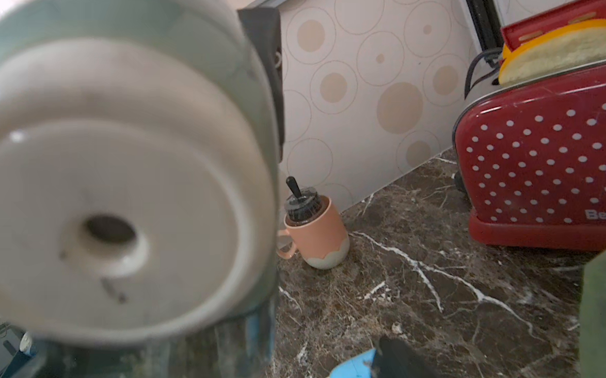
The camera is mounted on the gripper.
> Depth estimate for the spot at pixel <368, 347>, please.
18.8 in
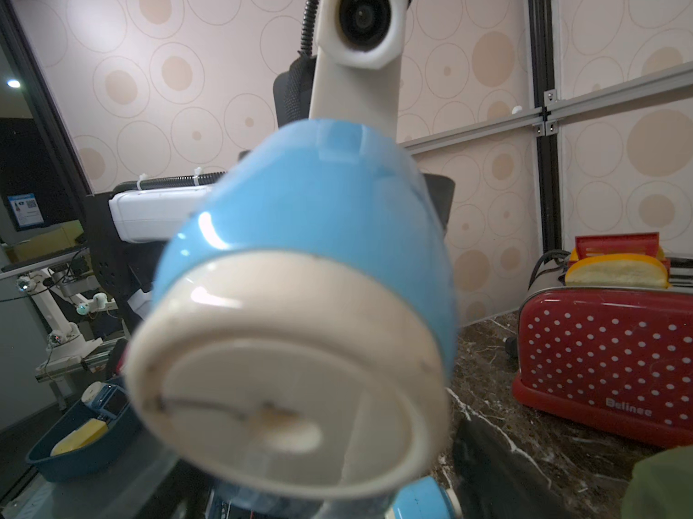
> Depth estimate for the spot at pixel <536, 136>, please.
29.7 in
